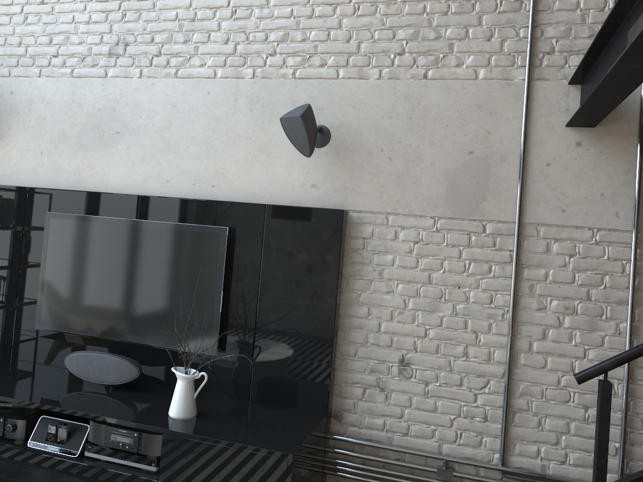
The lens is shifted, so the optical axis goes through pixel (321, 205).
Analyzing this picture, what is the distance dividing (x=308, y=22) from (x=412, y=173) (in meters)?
1.14

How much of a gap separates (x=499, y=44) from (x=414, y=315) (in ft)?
5.24

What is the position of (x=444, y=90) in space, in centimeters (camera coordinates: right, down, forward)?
(70, -65, 317)

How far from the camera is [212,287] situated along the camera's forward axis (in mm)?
3321

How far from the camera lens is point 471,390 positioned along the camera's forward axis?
3.05 m

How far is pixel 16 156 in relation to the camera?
3.96 meters

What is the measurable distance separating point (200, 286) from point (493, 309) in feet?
5.57

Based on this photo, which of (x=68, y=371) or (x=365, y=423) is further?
(x=68, y=371)

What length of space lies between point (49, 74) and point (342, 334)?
273cm

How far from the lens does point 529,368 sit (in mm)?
2977

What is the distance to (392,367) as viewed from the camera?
10.4 ft

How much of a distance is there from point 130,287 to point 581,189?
2.69 meters

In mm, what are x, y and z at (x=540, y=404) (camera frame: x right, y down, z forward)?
(1161, 1059, 2947)

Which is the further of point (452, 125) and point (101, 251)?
point (101, 251)

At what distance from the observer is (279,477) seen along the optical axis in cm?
259

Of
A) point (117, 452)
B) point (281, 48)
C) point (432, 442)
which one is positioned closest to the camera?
point (117, 452)

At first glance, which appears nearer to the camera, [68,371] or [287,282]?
[287,282]

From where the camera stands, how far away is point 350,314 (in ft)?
10.6

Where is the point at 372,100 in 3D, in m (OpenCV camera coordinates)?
(0.30, -0.62, 3.28)

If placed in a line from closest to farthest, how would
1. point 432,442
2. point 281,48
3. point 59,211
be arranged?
1. point 432,442
2. point 281,48
3. point 59,211

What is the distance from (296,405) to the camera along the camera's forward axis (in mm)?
3208

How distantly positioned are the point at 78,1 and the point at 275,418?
3.10m

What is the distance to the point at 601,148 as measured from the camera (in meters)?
2.93
